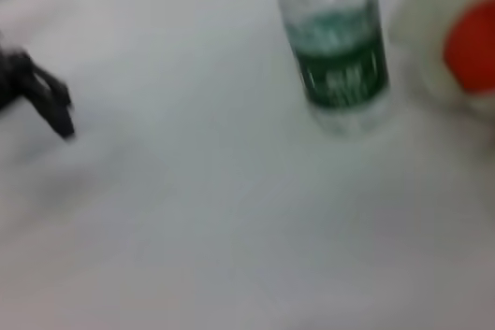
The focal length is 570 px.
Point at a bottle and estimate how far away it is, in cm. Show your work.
Location: (335, 40)
Endpoints: (285, 26), (379, 14)
Apparent span = √((379 − 285)² + (26 − 14)²) = 95 px
Physical span ≈ 5.7 cm
Depth = focal length × physical span ÷ apparent span = 570 × 5.7 ÷ 95 = 34.2 cm
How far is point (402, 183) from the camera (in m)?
0.364
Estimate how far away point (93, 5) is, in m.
0.658
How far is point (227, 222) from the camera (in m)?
0.379
